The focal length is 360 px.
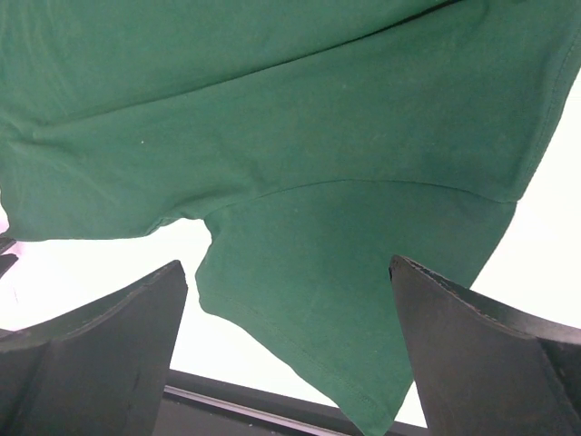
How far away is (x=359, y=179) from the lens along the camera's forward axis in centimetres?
23.3

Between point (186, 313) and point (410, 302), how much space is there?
277 millimetres

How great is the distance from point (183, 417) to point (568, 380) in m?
0.400

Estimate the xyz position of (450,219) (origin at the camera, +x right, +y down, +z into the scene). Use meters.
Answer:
(0.096, -0.002, 0.210)

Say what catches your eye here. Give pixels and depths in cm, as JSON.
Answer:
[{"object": "sleeve cloth", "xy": [272, 109], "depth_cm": 25.4}]

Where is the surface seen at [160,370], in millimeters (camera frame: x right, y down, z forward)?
(-43, 49, 117)

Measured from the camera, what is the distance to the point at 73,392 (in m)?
0.072

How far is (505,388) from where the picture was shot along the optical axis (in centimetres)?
7.0

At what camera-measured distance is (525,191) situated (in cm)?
19.1

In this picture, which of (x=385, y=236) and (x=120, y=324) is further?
(x=385, y=236)

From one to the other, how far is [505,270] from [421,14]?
0.159 metres

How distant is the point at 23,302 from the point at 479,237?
0.600 meters

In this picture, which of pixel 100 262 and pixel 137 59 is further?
pixel 100 262

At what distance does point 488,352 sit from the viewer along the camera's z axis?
7.5 cm

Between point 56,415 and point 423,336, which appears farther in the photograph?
point 423,336

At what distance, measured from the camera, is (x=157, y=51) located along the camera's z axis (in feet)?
0.995

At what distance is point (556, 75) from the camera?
173 mm

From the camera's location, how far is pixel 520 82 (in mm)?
180
